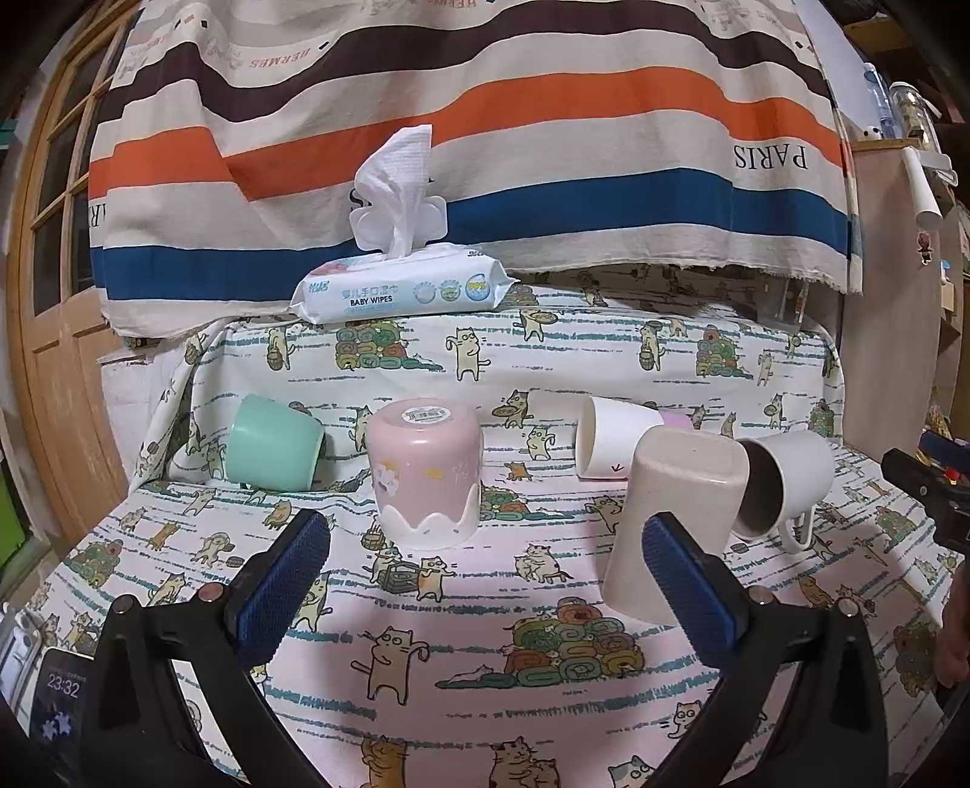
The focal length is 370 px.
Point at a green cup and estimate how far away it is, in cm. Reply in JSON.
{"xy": [274, 444], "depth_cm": 30.6}
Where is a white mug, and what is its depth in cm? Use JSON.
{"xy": [793, 466], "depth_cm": 20.7}
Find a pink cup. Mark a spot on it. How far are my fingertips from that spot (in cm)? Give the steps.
Where the fingertips would meet: pixel (482, 502), depth ~ 13.1 cm
Pink cup: pixel (422, 444), depth ~ 23.5 cm
Forward = object depth - fingertip depth = 23.5 - 13.1 = 10.4 cm
Right of the fingertips ~ -3.8 cm
Down from the fingertips ~ -1.0 cm
Total distance = sqrt(forward**2 + right**2 + down**2) = sqrt(10.4**2 + (-3.8)**2 + (-1.0)**2) = 11.1 cm
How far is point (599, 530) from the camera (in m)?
0.275
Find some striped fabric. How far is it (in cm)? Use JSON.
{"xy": [598, 132], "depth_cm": 32.7}
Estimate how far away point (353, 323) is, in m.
0.349
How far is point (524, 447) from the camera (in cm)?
39.6
